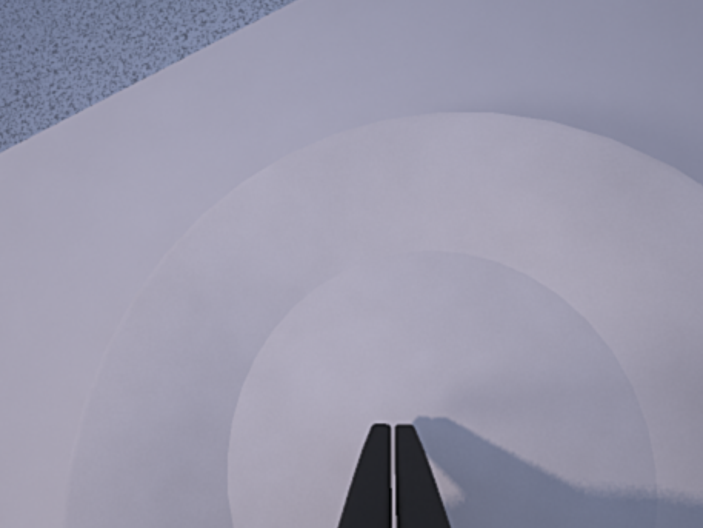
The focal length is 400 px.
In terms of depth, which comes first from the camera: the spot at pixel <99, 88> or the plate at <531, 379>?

Pretty sure it's the plate at <531, 379>.

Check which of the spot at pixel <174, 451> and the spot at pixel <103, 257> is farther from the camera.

The spot at pixel <103, 257>.

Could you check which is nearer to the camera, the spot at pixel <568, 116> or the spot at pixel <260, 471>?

Should be the spot at pixel <260, 471>.

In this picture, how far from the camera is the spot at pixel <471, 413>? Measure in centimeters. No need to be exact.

13 cm.

